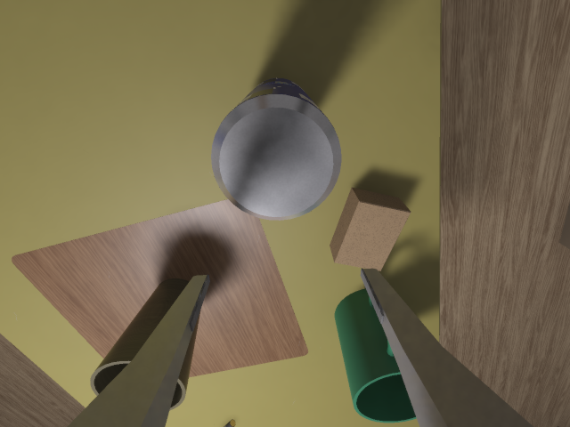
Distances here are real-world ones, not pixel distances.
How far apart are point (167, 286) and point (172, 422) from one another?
31.9cm

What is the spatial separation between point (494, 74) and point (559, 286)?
1219 millimetres

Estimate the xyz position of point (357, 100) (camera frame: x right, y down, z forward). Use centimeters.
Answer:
(5.9, -9.1, 22.3)

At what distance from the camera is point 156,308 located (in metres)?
0.265

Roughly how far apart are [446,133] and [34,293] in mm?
1233

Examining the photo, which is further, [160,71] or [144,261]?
[144,261]

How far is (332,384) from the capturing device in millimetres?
412

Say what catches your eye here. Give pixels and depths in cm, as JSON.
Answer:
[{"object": "mug", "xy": [370, 362], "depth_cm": 25.0}, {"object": "box", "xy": [368, 229], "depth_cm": 24.6}, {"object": "can", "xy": [276, 153], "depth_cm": 10.7}]

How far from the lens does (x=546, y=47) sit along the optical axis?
3.029ft

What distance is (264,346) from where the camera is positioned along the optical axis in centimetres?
36.7

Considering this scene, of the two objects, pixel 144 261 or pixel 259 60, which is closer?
pixel 259 60

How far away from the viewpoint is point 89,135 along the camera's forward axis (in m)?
0.233

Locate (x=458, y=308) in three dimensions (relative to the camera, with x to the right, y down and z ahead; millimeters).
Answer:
(945, 517, 1507)

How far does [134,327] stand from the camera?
0.245 meters

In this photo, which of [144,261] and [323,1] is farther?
[144,261]

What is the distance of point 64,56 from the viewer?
8.09 inches

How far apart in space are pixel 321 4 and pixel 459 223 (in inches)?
51.78

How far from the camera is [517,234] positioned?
1.281 m
